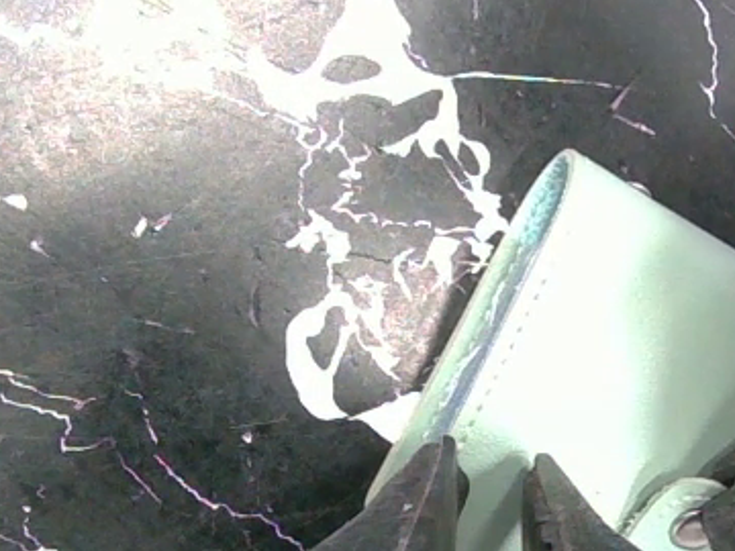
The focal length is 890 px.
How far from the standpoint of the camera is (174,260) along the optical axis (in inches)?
5.86

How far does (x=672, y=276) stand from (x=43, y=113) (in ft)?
0.349

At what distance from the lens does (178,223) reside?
14.9cm

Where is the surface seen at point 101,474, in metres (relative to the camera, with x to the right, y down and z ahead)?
(-0.043, 0.033, 0.148)

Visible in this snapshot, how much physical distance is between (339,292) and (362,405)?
0.067 feet

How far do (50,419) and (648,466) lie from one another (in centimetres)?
10.2

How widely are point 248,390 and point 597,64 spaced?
8.7 centimetres

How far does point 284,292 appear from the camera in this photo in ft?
0.503

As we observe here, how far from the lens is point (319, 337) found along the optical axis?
0.155 m

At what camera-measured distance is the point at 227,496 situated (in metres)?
0.153

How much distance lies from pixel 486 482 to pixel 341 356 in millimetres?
34

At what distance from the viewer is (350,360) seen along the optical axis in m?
0.157

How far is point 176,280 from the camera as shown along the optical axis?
5.87 inches

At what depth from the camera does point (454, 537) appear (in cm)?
14.3

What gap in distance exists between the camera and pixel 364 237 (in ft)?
0.511

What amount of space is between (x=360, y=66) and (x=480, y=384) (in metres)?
0.057

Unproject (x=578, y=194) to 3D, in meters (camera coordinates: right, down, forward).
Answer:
(0.037, -0.014, 0.152)

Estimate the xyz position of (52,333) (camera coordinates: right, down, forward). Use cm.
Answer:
(-4.8, 0.9, 14.5)
